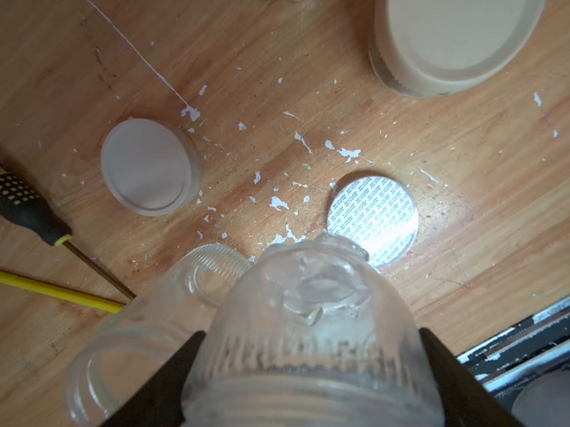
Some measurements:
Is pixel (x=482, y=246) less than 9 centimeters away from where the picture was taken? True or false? false
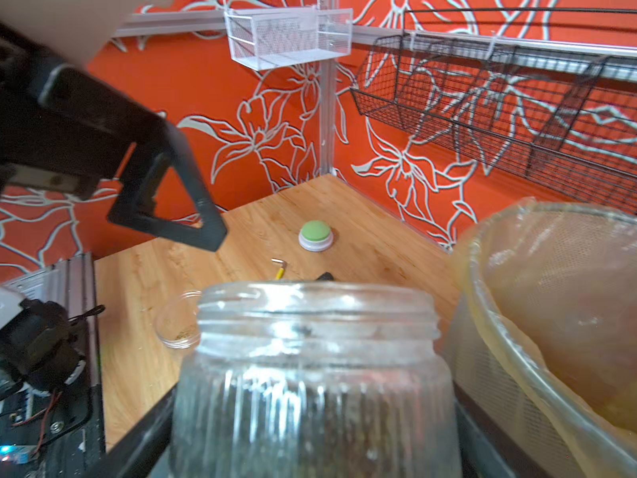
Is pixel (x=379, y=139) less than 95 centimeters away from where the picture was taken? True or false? true
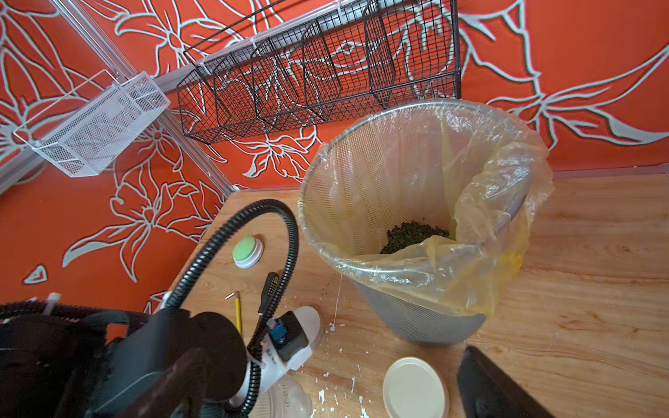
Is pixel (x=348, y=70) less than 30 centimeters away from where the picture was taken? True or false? false
